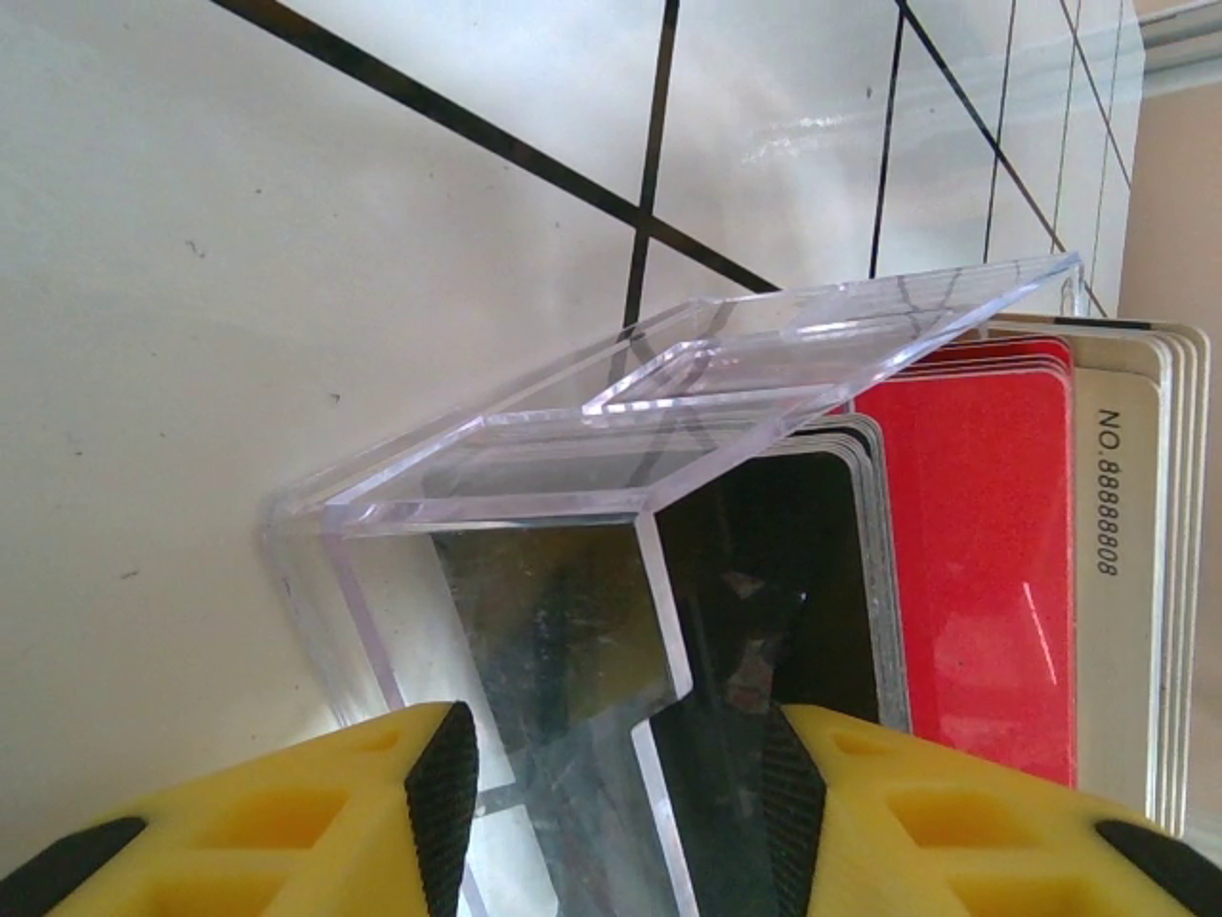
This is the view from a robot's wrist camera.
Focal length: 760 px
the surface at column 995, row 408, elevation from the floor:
62mm
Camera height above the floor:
91mm
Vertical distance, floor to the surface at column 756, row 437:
48mm
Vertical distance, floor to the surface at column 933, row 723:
53mm
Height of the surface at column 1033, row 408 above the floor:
66mm
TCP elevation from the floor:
32mm
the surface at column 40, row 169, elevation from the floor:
0mm
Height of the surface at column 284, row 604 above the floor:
0mm
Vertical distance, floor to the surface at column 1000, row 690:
61mm
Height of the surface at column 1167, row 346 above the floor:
77mm
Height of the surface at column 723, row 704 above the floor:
43mm
